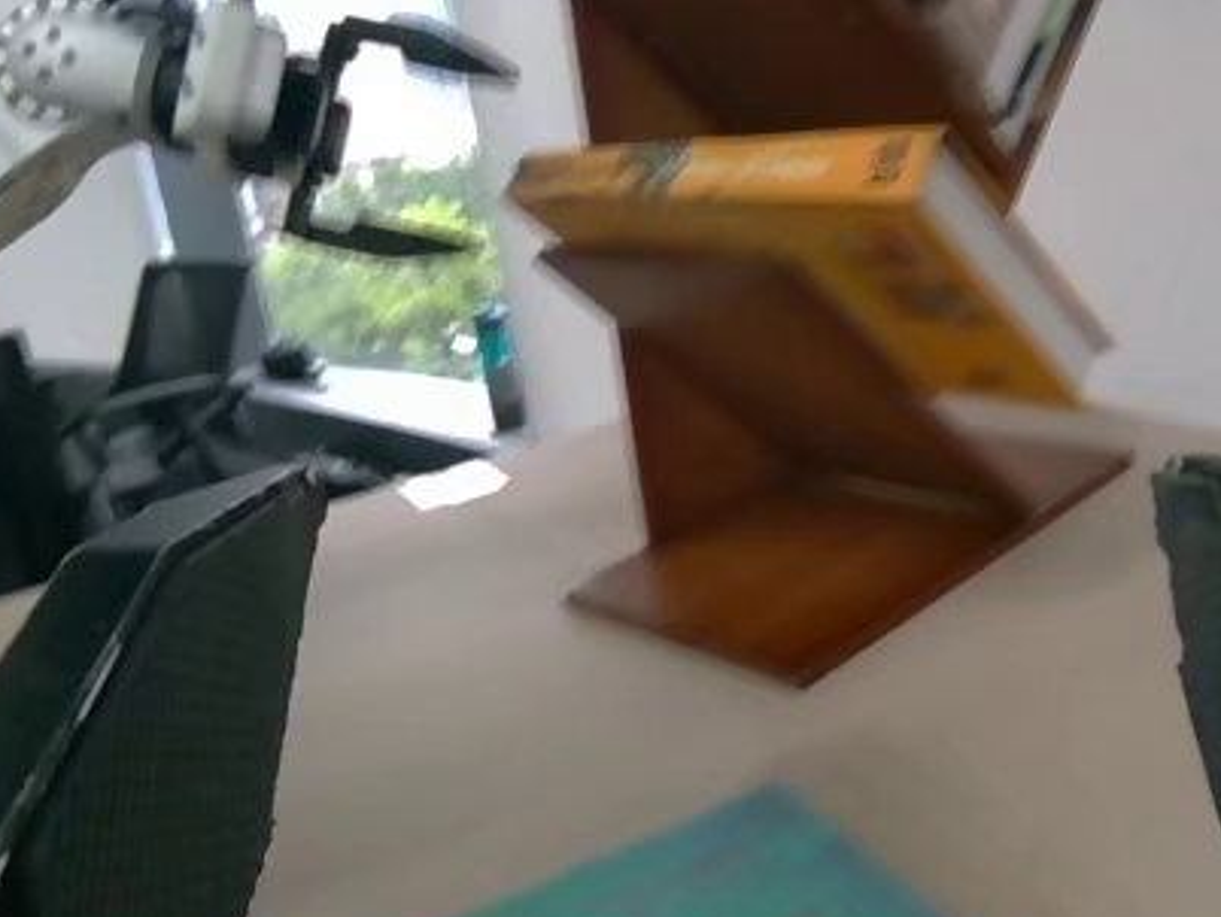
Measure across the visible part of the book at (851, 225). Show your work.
True size ≈ 19.3 cm
Endpoints: (649, 142), (1101, 328)
Apparent size = √((1101 - 649)² + (328 - 142)²) = 489 px
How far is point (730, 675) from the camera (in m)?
0.517
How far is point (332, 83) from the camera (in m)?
0.522
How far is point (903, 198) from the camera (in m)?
0.390
